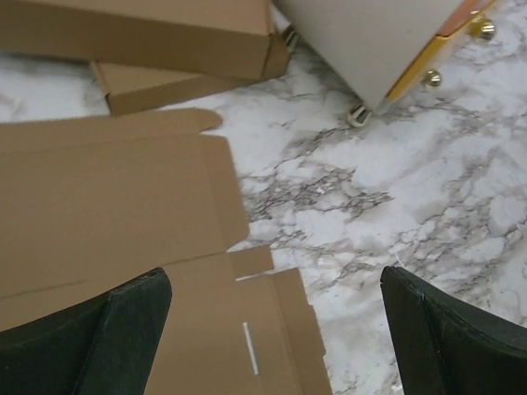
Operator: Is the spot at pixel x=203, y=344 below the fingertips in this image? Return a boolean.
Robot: True
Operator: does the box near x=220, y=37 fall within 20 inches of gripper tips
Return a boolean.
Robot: True
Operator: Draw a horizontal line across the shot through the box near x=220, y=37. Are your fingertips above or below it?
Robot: Below
